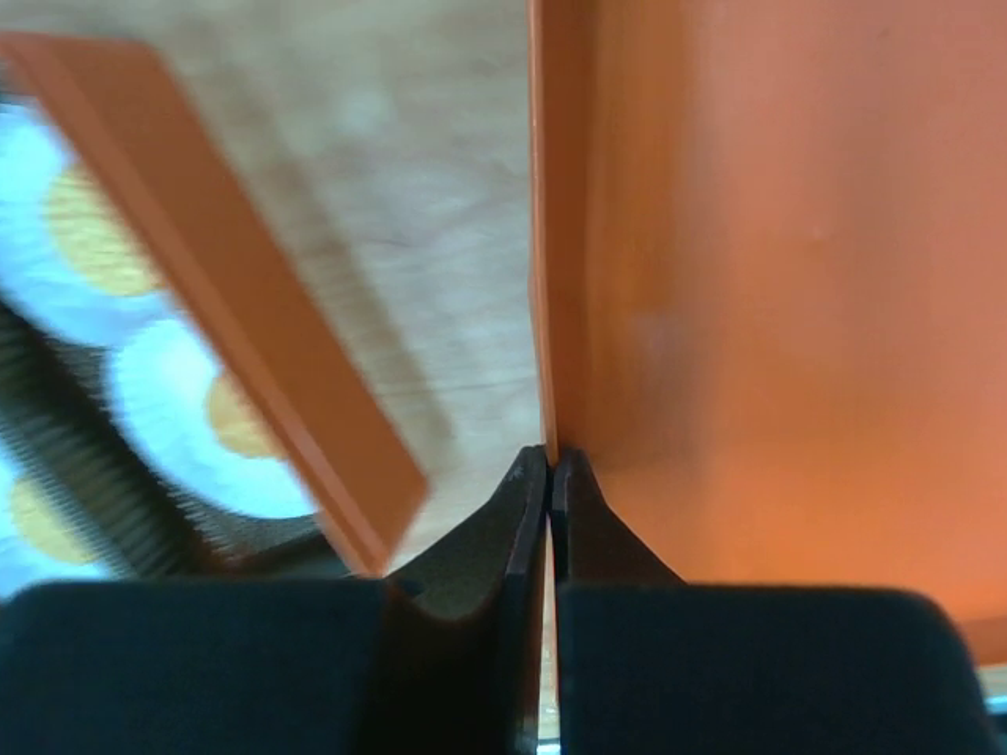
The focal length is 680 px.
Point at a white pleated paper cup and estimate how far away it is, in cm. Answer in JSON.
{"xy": [161, 373], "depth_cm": 25.8}
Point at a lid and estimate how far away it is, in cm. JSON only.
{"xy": [897, 227], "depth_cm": 17.2}
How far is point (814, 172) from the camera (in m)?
0.164
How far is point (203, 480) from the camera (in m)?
0.275
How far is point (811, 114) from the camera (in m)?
0.161
